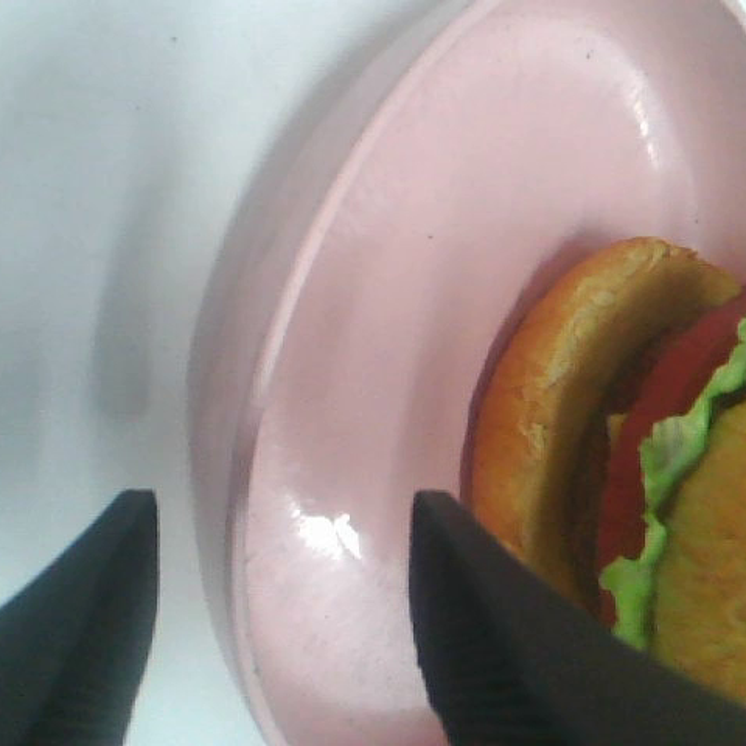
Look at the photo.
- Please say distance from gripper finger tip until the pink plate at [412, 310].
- 7.7 cm
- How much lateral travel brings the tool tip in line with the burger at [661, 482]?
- right 7.6 cm
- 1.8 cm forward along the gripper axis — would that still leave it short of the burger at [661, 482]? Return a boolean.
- true
